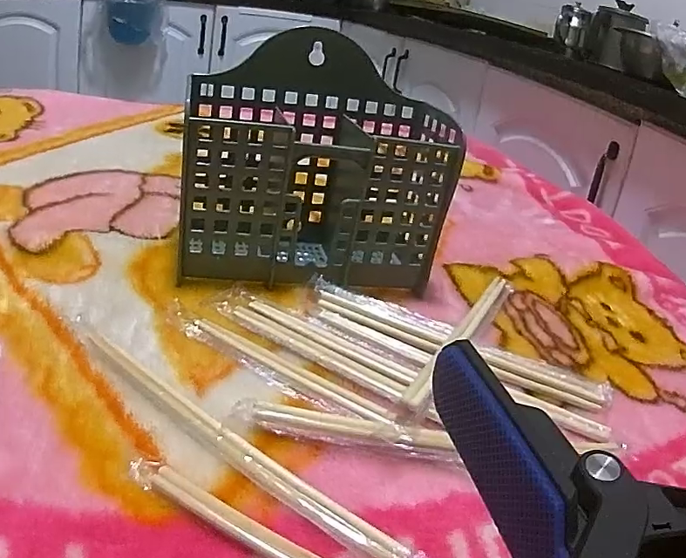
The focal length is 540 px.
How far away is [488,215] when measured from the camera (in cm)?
55.1

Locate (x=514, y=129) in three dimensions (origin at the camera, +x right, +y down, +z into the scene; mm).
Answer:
(310, -246, 884)

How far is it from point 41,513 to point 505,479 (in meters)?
0.169

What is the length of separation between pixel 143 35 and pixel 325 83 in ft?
4.162

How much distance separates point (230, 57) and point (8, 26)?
710 millimetres

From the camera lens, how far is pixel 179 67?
150.0 cm

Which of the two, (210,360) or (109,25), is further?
(109,25)

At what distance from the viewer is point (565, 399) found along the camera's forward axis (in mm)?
301

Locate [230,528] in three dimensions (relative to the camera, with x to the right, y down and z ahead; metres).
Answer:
(-0.037, 0.095, 0.185)

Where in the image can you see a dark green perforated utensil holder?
(315, 177)

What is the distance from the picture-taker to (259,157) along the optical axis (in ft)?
1.009

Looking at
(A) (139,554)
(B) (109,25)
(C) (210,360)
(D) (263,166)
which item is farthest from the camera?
(B) (109,25)

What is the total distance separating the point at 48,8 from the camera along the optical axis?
1266 mm

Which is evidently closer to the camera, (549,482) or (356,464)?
(549,482)

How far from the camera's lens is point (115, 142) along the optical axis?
53.7 cm

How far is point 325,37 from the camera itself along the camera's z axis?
34.6 centimetres

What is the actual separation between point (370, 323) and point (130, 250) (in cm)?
16.9

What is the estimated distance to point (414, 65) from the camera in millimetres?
1204
